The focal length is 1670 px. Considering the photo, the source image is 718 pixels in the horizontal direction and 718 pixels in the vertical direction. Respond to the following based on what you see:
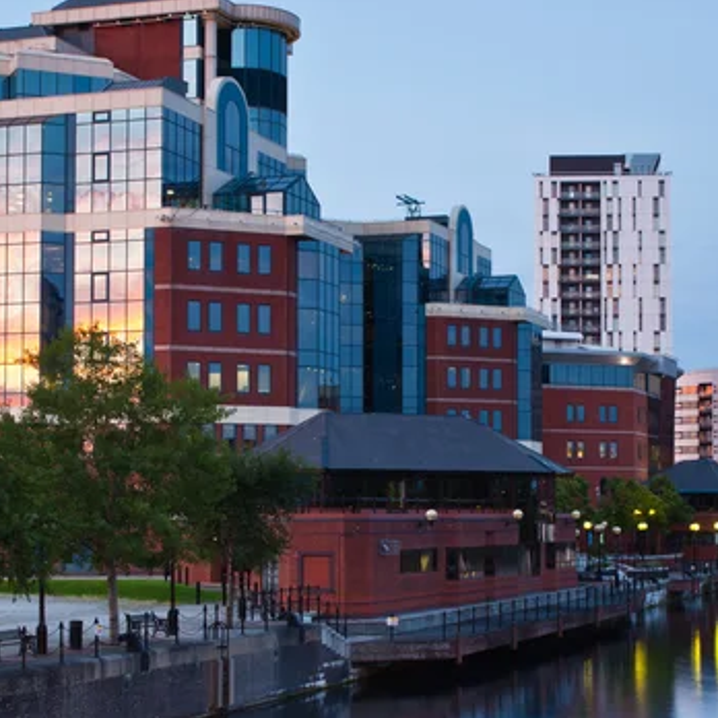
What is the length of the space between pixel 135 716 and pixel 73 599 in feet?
73.3

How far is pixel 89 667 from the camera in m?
50.2

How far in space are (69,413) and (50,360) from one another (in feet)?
9.54

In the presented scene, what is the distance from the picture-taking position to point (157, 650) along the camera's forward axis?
2125 inches

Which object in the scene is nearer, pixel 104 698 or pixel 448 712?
pixel 104 698

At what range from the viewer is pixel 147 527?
56.8 m

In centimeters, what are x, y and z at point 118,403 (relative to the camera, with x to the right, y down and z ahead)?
(-829, 153, 5831)

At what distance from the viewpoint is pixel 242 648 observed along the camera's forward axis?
194ft

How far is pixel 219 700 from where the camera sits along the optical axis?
5731 cm

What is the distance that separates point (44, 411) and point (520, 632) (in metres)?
29.3

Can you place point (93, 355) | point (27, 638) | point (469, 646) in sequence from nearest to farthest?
point (27, 638) < point (93, 355) < point (469, 646)

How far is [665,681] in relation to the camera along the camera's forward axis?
7485 centimetres

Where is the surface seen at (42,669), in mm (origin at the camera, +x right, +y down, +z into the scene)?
(-8964, 8800, 48140)

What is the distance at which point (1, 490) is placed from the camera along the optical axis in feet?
158

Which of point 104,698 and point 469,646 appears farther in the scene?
point 469,646

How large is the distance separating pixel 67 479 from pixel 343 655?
15.9m

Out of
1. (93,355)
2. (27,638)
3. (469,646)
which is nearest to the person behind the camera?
(27,638)

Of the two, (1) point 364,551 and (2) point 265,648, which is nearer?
(2) point 265,648

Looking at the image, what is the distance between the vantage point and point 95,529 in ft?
185

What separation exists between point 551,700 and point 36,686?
27073 mm

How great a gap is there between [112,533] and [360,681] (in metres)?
15.9

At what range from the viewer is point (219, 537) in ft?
219

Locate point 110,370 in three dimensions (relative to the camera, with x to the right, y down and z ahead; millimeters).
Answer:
(-8774, 399, 59618)
